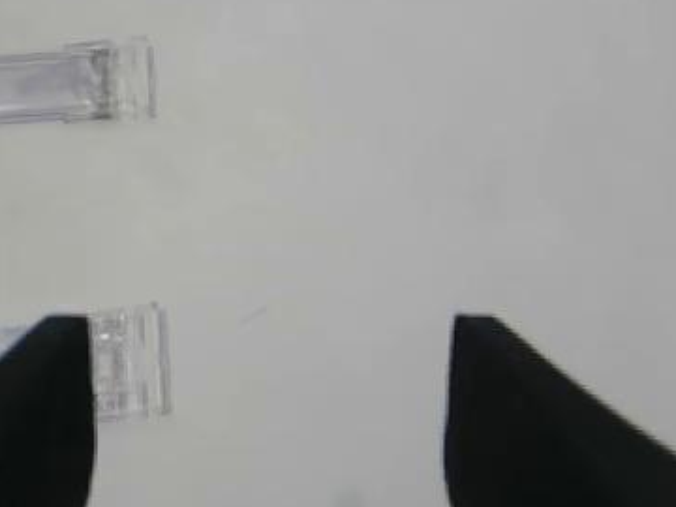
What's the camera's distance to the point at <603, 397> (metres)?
0.336 m or so.
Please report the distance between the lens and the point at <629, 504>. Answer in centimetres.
Its depth is about 7.8 cm.
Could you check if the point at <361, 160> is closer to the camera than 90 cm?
Yes
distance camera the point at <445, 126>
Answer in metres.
Approximately 0.386 m.
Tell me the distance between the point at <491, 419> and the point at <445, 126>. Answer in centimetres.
The distance is about 29.1 cm.
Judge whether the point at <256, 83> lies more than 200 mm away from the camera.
Yes
